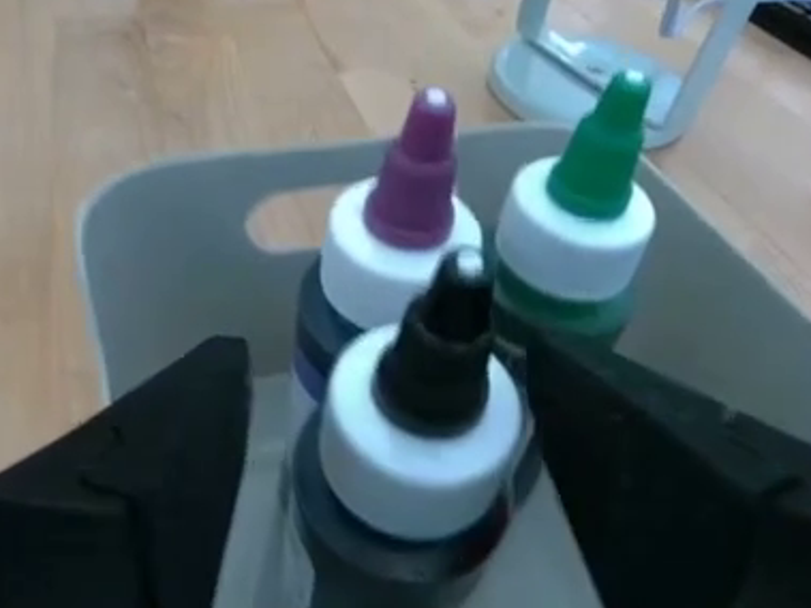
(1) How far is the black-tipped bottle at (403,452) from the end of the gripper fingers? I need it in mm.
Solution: 22 millimetres.
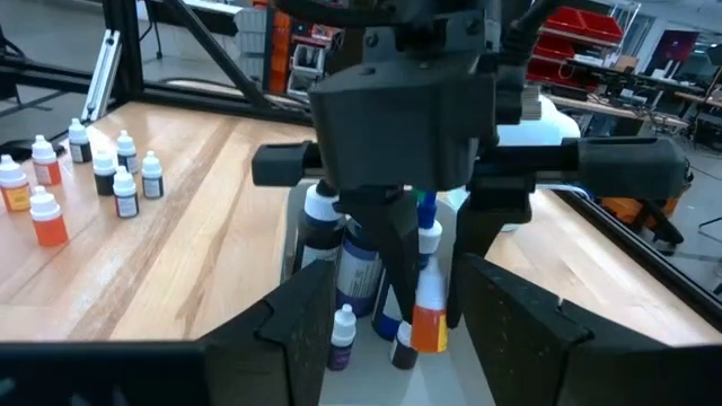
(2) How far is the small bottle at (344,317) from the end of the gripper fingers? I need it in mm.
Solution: 128 millimetres.
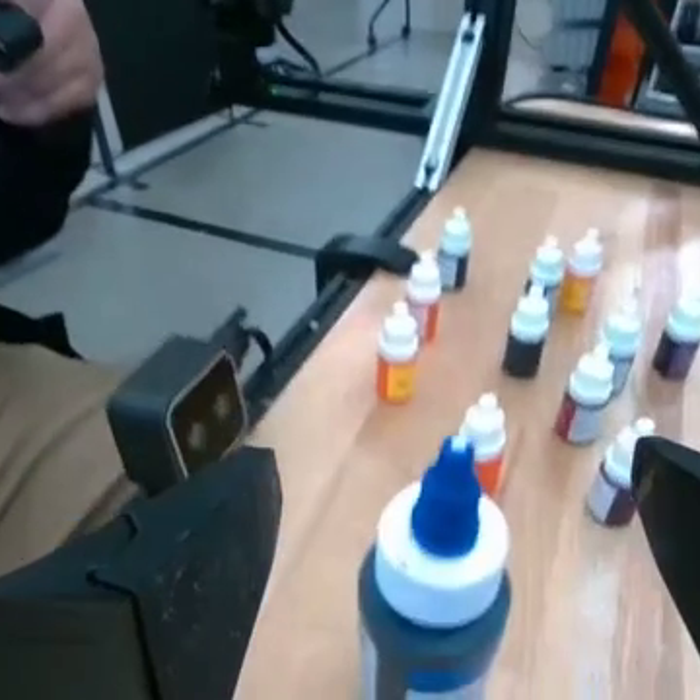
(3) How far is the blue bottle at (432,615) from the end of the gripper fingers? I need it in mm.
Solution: 39 millimetres.
